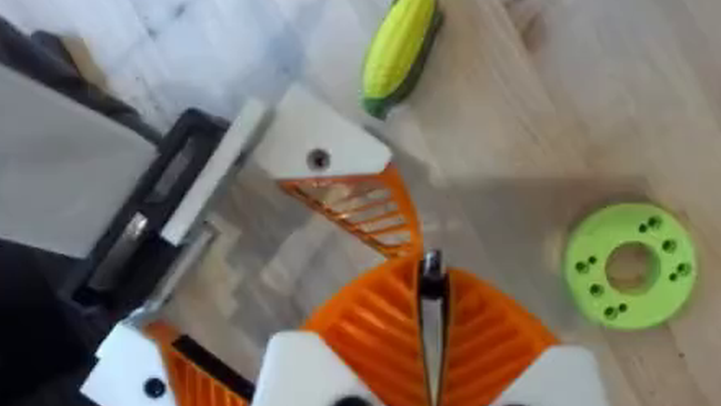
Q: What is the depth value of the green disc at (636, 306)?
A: Depth: 41.3 cm.
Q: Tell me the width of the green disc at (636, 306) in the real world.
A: Maybe 8.7 cm.
